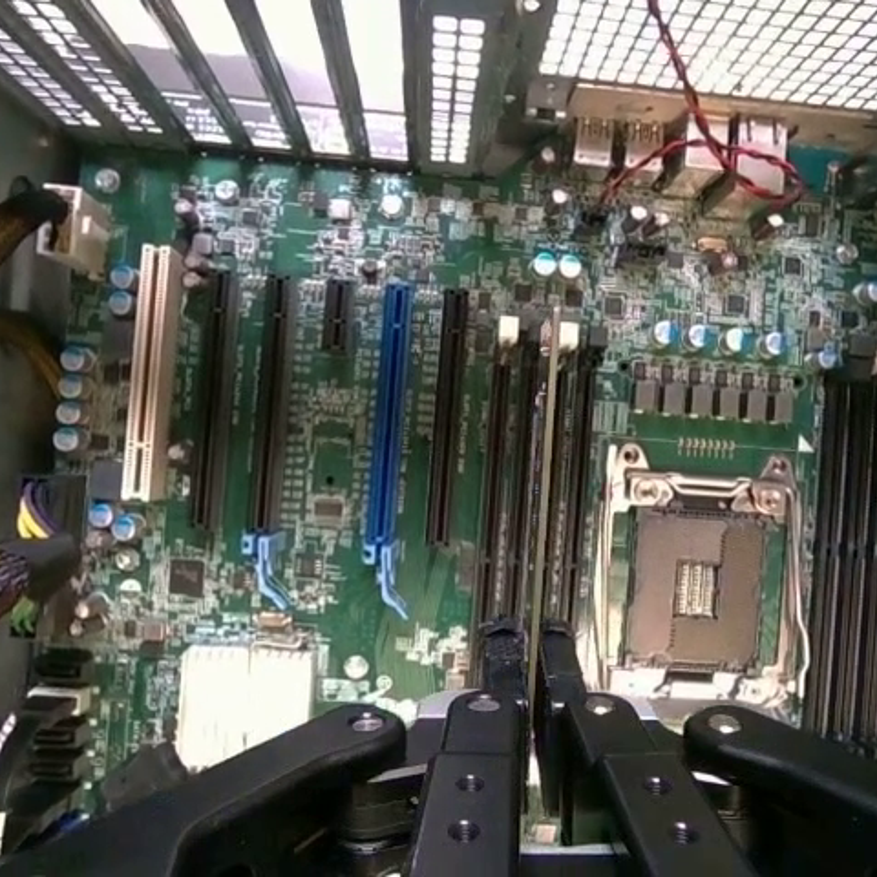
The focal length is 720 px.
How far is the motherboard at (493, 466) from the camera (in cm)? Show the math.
True span ≈ 27.5 cm
Endpoints: (57, 471), (819, 463)
Span in pixels = √((819 − 57)² + (471 − 463)²) = 762 px
Depth = focal length × true span / span in pixels = 720 × 27.5 / 762 = 26.0 cm
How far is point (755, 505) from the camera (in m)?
0.261
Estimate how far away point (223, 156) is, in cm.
25.5
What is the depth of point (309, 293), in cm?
25.6
